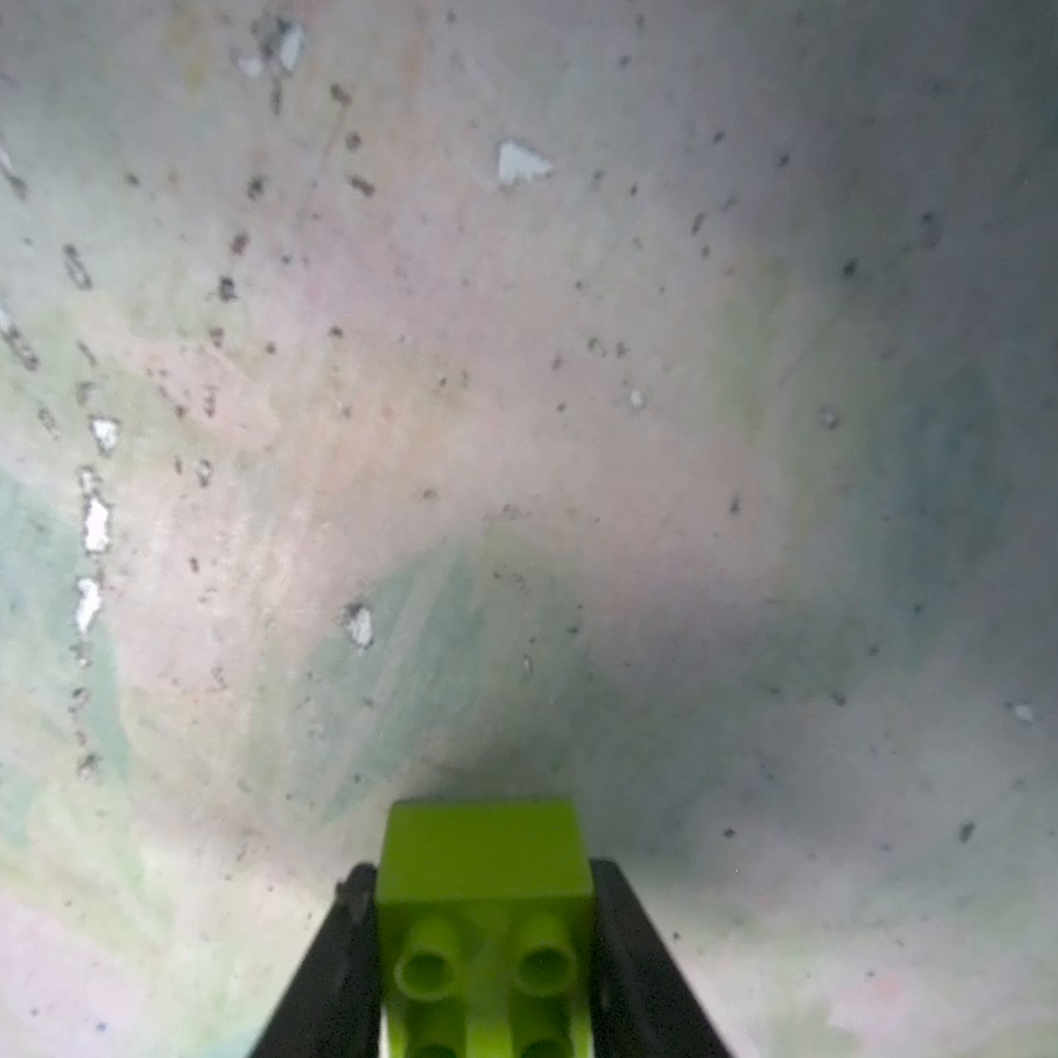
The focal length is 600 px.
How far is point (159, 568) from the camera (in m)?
0.089
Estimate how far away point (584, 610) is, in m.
0.092
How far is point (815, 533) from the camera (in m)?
0.089
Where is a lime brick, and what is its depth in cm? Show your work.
Location: (487, 843)
Edges: (378, 928), (592, 928)
Apparent size = 592 - 378 = 214 px
Actual size ≈ 2.9 cm
Depth = focal length · actual size / apparent size = 600 · 2.9 / 214 = 8.1 cm
